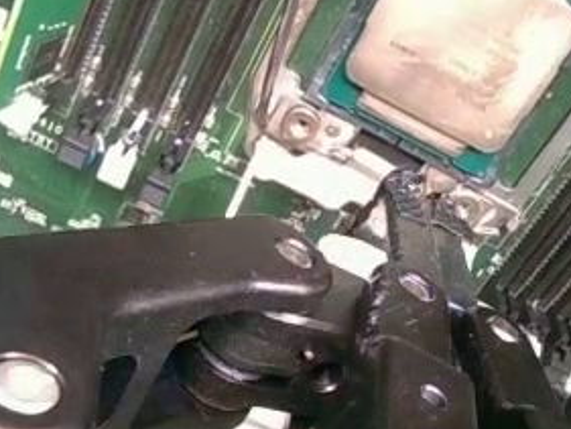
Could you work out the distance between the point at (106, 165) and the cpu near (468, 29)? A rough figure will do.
About 9 centimetres, straight-line.
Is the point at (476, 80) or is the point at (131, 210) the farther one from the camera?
The point at (131, 210) is the farther one.
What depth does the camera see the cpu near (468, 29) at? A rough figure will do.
I'd say 18 centimetres.
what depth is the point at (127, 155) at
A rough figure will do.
It's 19 centimetres away.
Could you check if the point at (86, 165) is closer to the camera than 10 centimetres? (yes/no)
No.
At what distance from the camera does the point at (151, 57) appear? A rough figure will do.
19 centimetres from the camera.
